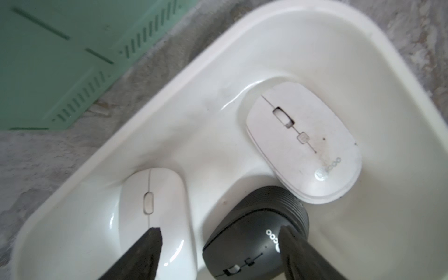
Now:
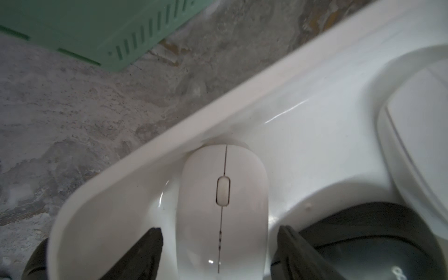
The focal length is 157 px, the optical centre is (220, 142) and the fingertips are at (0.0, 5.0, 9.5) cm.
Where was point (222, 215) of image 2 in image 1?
[149, 221]
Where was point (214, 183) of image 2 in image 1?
[142, 199]
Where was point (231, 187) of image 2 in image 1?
[154, 199]
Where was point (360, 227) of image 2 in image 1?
[249, 207]
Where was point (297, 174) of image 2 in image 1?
[211, 179]
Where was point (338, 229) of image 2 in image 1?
[237, 212]
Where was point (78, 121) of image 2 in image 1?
[39, 172]
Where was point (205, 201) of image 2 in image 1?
[136, 214]
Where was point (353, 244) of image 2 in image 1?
[243, 220]
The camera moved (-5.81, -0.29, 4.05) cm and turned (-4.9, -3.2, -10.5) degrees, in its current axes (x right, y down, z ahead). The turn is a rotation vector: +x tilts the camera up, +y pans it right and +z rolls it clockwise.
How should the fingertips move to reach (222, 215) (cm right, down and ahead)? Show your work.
Same point in image 1: (149, 221)
Lens distortion: small
Corrected for the turn = (149, 221) rotated by (4.9, 3.2, 10.5) degrees = (150, 191)
Disparity in x = 150 - 222 = -72 px
Pixels from centre = 150 - 220 = -70 px
Depth = (focal length · move right - pixels from centre · move ahead) / disparity = (157 · (-5.81) - (-70) · 4.05) / (-72) = (-912.17 - (-283.5)) / (-72) = -628.67 / (-72) = 8.7 cm
Right of the camera ≈ 0.1 cm
Down from the camera ≈ 3.8 cm
From the fingertips = (right, down, depth) - fingertips = (0.1, 3.8, 8.7) - (0.0, 5.0, 9.5) = (0.1, -1.2, -0.8) cm
Between the fingers? maybe
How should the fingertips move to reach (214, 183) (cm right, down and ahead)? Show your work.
Same point in image 1: (142, 199)
Lens distortion: small
Corrected for the turn = (142, 199) rotated by (4.9, 3.2, 10.5) degrees = (147, 170)
Disparity in x = 147 - 214 = -67 px
Pixels from centre = 147 - 220 = -73 px
Depth = (focal length · move right - pixels from centre · move ahead) / disparity = (157 · (-5.81) - (-73) · 4.05) / (-67) = (-912.17 - (-295.65)) / (-67) = -616.52 / (-67) = 9.2 cm
Right of the camera ≈ -0.3 cm
Down from the camera ≈ 2.2 cm
From the fingertips = (right, down, depth) - fingertips = (-0.3, 2.2, 9.2) - (0.0, 5.0, 9.5) = (-0.3, -2.8, -0.3) cm
Between the fingers? no
